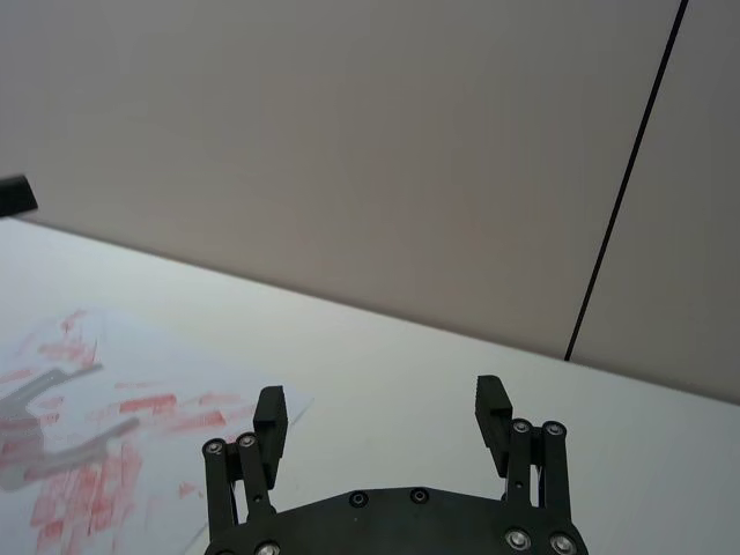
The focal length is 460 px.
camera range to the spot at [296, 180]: 0.484 m.
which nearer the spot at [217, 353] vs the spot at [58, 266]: The spot at [217, 353].
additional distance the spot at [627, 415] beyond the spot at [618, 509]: 0.079 m.
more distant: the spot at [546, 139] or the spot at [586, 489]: The spot at [546, 139].
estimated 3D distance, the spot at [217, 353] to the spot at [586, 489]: 0.322 m.
